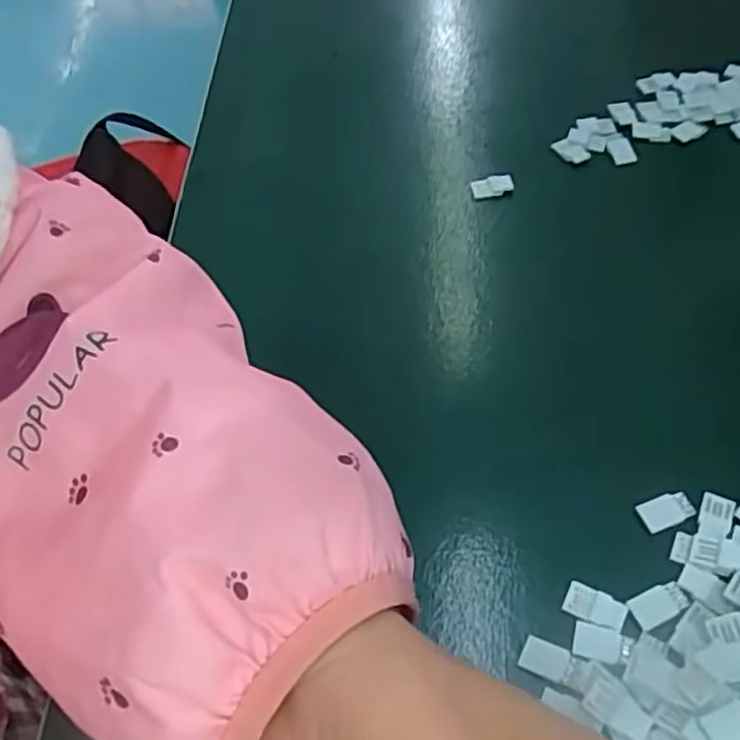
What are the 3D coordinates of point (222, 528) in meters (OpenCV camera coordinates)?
(-0.037, 0.039, 0.182)

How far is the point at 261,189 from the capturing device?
0.383 meters

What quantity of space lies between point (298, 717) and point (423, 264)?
0.738 ft

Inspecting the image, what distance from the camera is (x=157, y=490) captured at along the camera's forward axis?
18.9cm

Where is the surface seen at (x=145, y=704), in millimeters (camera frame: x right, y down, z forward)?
(-54, 81, 177)

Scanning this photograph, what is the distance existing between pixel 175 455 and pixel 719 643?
0.178m

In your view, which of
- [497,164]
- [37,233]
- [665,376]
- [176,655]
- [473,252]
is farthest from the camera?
[665,376]

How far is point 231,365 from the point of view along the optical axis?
225mm

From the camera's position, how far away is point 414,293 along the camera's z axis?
34.2cm

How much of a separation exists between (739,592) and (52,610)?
21.8cm

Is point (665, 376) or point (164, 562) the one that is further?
point (665, 376)

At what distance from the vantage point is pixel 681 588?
249 mm

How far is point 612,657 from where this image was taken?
237 mm

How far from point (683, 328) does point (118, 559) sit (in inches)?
15.46

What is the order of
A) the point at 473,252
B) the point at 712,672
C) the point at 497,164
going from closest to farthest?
the point at 712,672, the point at 473,252, the point at 497,164

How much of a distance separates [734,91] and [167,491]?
39.6cm

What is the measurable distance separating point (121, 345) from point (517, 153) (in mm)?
267

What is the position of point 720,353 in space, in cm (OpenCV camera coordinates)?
(23.1, -1.1, 46.9)

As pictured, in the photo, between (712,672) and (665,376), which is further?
(665,376)

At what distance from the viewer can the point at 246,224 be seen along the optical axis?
0.388m

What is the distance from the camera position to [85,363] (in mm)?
219

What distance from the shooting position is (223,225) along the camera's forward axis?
1.281ft

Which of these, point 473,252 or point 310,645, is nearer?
point 310,645
